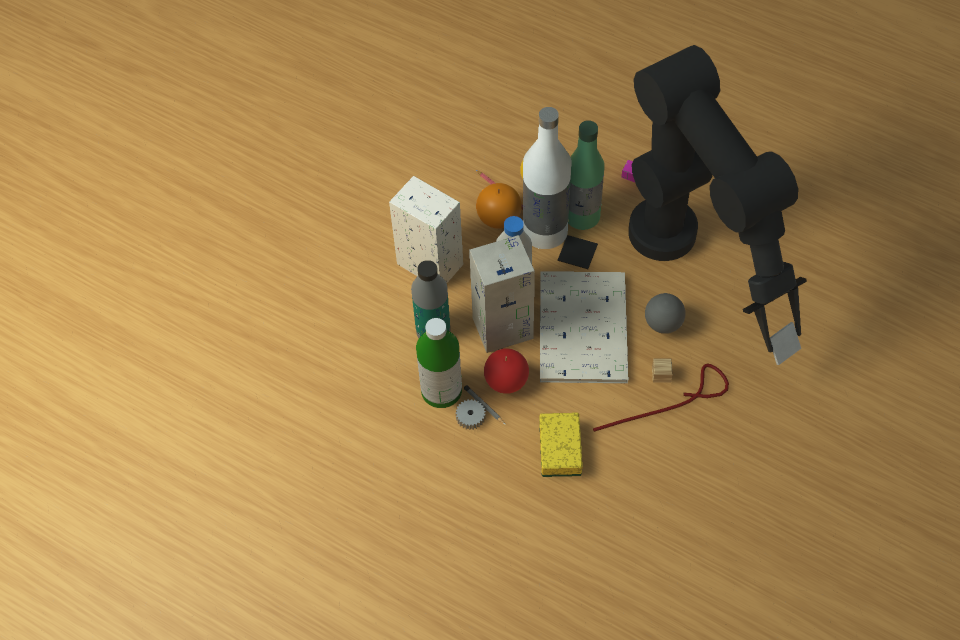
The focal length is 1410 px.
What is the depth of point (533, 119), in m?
2.504
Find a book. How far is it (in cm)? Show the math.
Location: (583, 327)
Opposite edges: (540, 327), (626, 327)
Span in pixels = 626 - 540 = 86 px
Physical span ≈ 13.8 cm
Depth = focal length * physical span / span in pixels = 1410 * 13.8 / 86 = 226.3 cm
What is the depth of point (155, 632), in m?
2.019
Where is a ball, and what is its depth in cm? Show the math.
Location: (665, 313)
Opposite edges: (651, 299), (679, 327)
Span in pixels = sqrt((679 - 651)^2 + (327 - 299)^2) = 40 px
Physical span ≈ 6.5 cm
Depth = focal length * physical span / span in pixels = 1410 * 6.5 / 40 = 229.1 cm
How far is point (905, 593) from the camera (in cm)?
202.5
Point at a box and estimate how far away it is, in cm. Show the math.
Location: (502, 293)
Opposite edges: (472, 295), (533, 292)
Span in pixels = sqrt((533 - 472)^2 + (295 - 292)^2) = 61 px
Physical span ≈ 9.5 cm
Depth = focal length * physical span / span in pixels = 1410 * 9.5 / 61 = 219.6 cm
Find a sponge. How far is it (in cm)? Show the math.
Location: (560, 444)
Opposite edges: (559, 413), (562, 475)
Span in pixels = sqrt((562 - 559)^2 + (475 - 413)^2) = 62 px
Physical span ≈ 9.8 cm
Depth = focal length * physical span / span in pixels = 1410 * 9.8 / 62 = 222.9 cm
